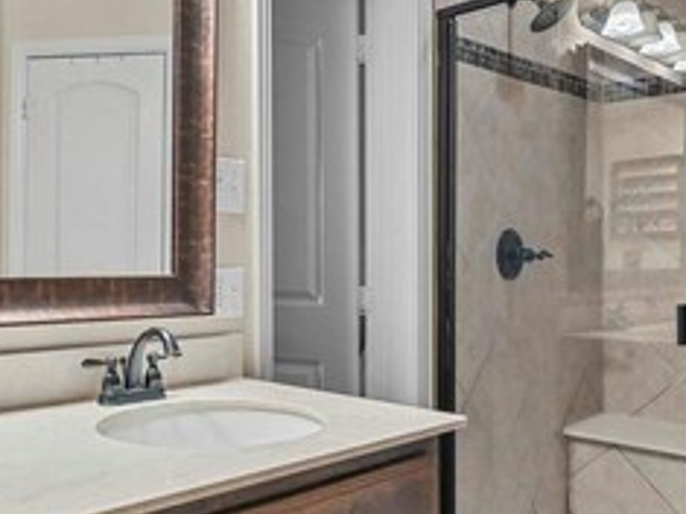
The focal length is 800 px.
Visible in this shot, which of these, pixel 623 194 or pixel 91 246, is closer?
pixel 91 246

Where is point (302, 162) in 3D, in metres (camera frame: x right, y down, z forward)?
(-0.14, -0.29, 2.49)

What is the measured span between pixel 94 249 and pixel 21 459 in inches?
22.5

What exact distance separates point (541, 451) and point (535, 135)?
3.35 ft

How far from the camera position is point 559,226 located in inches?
109

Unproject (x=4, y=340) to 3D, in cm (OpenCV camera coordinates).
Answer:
(-60, 15, 131)

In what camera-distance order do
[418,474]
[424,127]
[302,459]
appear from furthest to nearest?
[424,127] → [418,474] → [302,459]

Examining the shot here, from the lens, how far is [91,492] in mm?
878

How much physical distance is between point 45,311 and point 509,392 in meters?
1.69

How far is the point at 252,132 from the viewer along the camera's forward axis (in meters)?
1.81

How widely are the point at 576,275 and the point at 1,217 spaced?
6.43 ft

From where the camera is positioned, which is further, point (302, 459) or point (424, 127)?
point (424, 127)

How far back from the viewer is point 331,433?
4.14ft

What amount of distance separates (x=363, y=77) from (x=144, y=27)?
94 centimetres

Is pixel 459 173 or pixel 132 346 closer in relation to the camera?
pixel 132 346

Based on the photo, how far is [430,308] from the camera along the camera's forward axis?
241 centimetres

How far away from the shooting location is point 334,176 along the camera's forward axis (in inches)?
96.8

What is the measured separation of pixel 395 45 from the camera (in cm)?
238

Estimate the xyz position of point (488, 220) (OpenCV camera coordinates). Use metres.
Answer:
(0.40, -0.11, 2.58)

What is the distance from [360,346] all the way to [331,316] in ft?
0.41

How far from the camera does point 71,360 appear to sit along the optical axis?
1.42 metres

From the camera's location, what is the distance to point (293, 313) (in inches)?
97.4

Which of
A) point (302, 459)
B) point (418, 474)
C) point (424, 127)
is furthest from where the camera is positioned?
point (424, 127)
